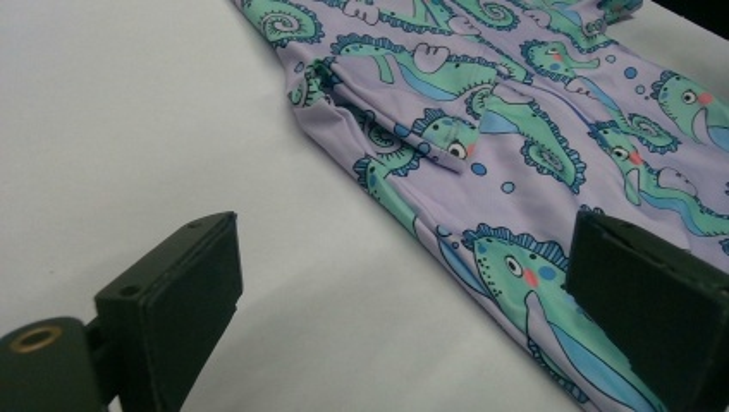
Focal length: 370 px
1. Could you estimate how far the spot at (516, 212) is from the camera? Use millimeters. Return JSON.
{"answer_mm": 164}
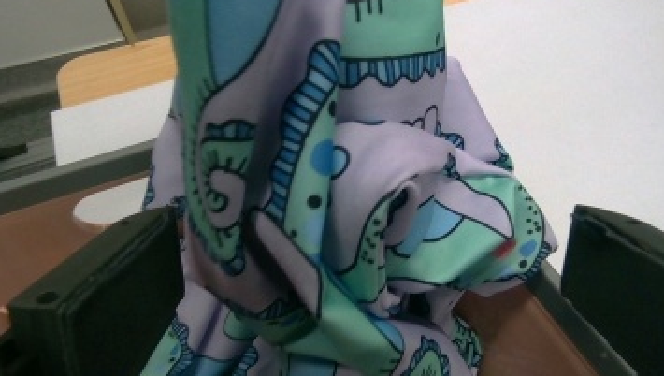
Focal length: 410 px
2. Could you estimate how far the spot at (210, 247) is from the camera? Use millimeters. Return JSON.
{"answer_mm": 85}
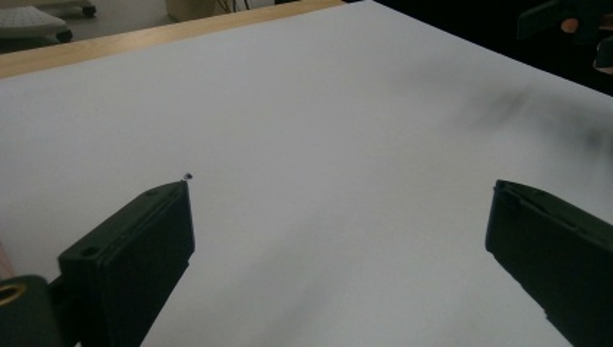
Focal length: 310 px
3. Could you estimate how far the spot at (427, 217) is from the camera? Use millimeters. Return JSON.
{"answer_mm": 240}
